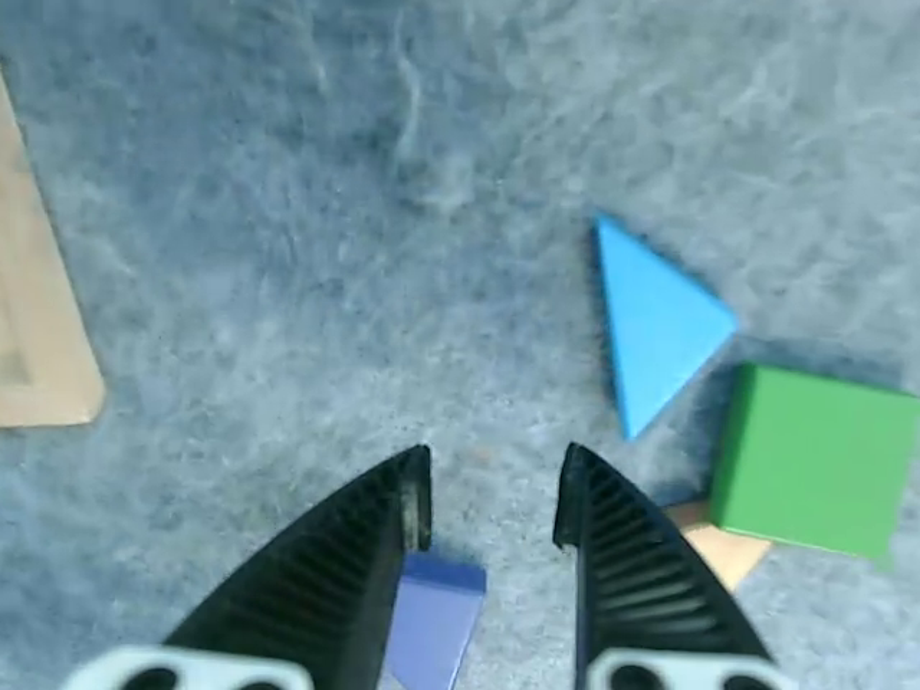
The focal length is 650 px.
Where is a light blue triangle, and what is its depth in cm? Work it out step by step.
Location: (653, 322)
Edge pixels: (609, 327), (732, 314)
Span in the image = √((732 - 609)² + (327 - 314)²) = 124 px
True span ≈ 2.3 cm
Distance = focal length × true span / span in the image = 650 × 2.3 / 124 = 12.1 cm
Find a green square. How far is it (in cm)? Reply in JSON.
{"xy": [814, 456], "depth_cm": 13.1}
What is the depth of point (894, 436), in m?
0.130
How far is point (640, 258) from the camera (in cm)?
12.1
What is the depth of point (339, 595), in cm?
8.7
